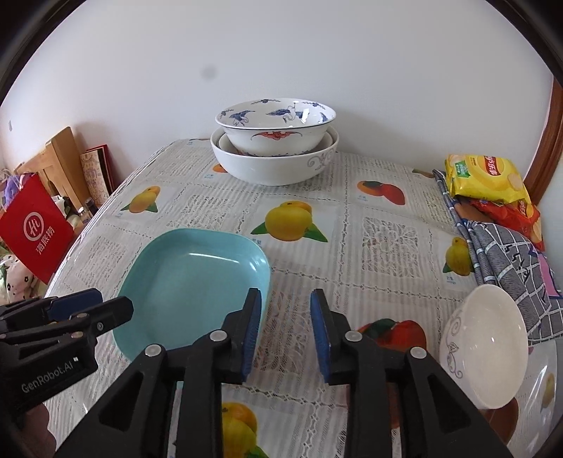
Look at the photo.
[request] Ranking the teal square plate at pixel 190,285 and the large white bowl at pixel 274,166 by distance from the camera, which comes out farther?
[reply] large white bowl
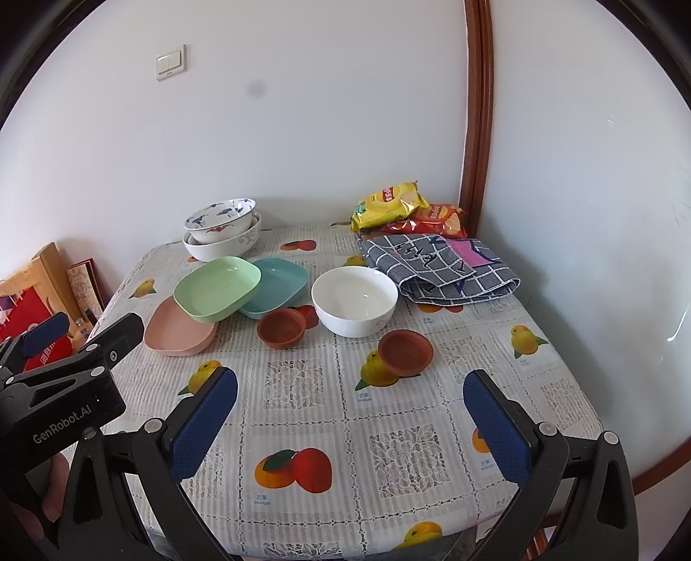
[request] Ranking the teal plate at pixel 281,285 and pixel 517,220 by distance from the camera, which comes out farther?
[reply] pixel 517,220
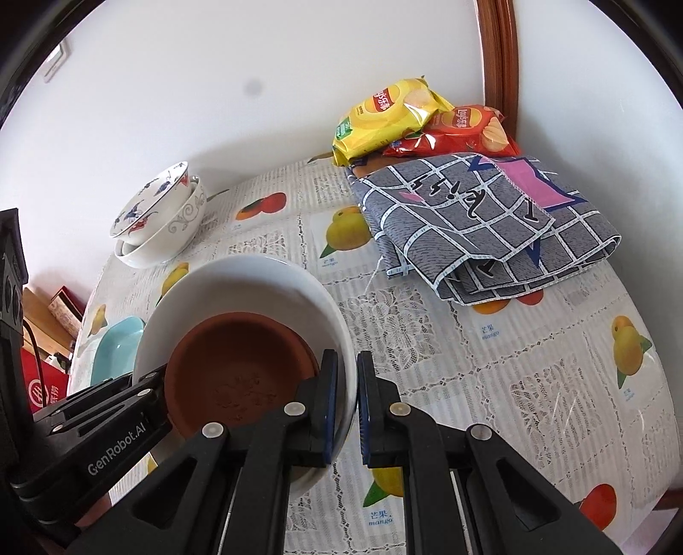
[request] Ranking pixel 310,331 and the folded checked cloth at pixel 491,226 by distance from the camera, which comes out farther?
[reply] folded checked cloth at pixel 491,226
